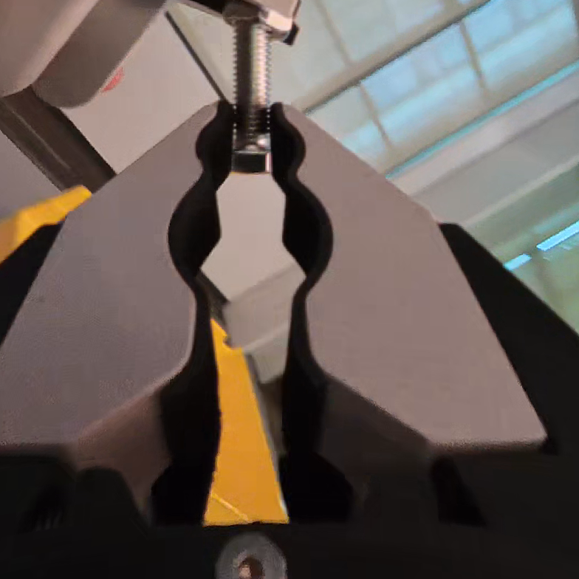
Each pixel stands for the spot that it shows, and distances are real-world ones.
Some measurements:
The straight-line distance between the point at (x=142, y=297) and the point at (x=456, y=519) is 0.045 meters.
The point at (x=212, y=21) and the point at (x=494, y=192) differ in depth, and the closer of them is the point at (x=212, y=21).
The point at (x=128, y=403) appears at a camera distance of 0.071 meters.
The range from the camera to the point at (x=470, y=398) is 0.074 meters.
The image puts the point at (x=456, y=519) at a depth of 0.069 meters.
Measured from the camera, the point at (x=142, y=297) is 0.083 meters away.
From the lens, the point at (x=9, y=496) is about 0.064 meters away.
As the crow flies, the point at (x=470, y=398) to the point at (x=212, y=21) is 3.059 meters.
